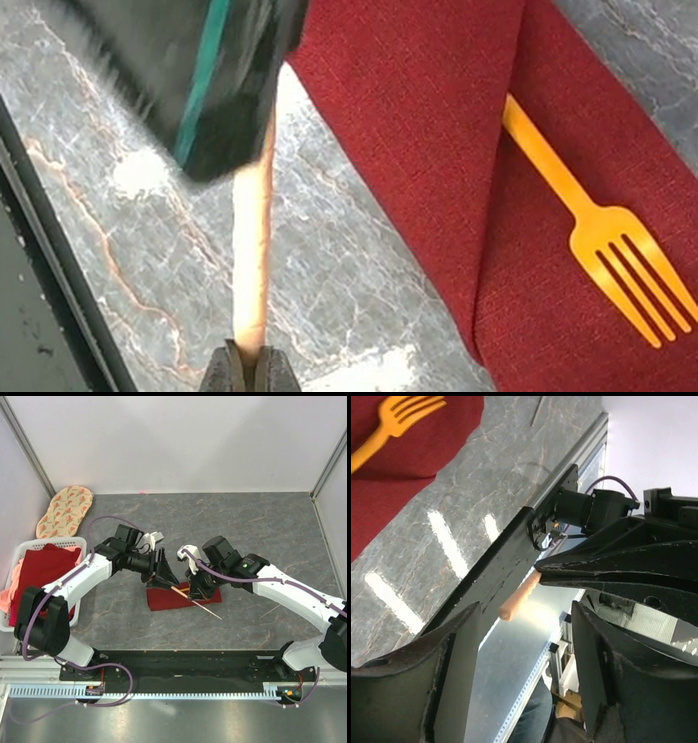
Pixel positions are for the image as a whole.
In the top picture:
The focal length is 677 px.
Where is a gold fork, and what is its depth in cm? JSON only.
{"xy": [611, 246], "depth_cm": 22.7}
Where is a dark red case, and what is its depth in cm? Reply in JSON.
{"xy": [438, 85], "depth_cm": 23.5}
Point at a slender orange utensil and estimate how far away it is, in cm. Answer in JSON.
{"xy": [252, 239], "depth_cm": 13.6}
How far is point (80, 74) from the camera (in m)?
0.31
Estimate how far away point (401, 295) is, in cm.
28.0
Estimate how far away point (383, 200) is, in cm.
25.6
